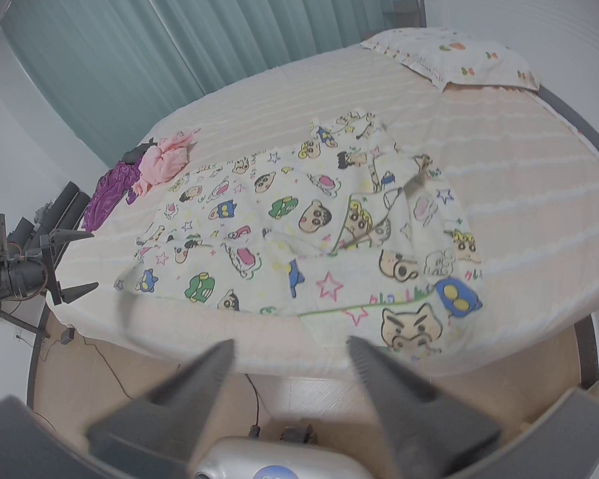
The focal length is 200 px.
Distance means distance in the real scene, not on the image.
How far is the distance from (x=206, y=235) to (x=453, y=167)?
0.411 m

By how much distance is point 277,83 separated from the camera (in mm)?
736

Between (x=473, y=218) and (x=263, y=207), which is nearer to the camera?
(x=473, y=218)

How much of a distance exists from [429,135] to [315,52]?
143.0 centimetres

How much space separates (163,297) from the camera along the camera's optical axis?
10.75 inches

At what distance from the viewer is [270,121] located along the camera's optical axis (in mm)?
509

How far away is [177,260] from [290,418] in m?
0.548

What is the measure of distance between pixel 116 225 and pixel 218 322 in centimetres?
54.9

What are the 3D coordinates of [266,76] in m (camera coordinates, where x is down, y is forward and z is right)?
(-0.875, 0.897, -0.166)

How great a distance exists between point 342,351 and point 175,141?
0.696 meters

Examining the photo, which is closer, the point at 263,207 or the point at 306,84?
the point at 263,207

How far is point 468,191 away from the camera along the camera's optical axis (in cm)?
23.1

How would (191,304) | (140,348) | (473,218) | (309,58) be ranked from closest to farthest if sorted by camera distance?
(473,218), (191,304), (140,348), (309,58)

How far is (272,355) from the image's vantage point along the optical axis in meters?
0.212

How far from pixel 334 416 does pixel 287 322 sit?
479mm

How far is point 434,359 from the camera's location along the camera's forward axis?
0.164 m

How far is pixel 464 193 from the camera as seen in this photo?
232mm

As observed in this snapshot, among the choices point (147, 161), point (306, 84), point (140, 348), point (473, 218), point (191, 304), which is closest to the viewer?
point (473, 218)

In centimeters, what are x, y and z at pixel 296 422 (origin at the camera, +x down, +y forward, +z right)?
(52.7, 46.6, -0.1)

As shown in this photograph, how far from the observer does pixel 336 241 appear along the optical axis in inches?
9.41

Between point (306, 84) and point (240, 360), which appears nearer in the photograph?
point (240, 360)

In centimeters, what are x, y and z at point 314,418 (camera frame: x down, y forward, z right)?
(50.7, 46.2, 4.8)

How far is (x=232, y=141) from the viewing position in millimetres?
505
